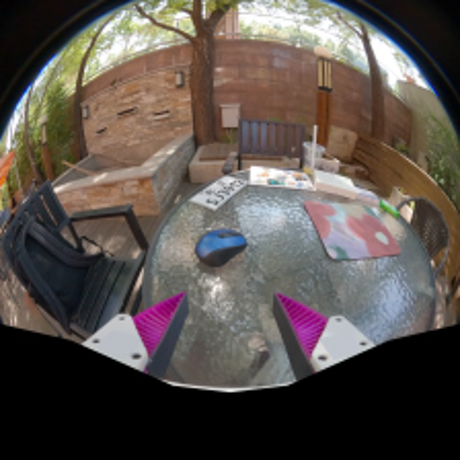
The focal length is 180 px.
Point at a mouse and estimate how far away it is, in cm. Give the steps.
Pixel: (216, 247)
Edge pixels: (200, 260), (236, 233)
Size in pixels = √((236 - 200)² + (260 - 233)²) = 45 px
Physical size ≈ 7.8 cm
Distance = focal length · physical size / size in pixels = 180 · 7.8 / 45 = 31.2 cm
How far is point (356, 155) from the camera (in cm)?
278.9
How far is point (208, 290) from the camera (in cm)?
25.9
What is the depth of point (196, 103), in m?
2.366
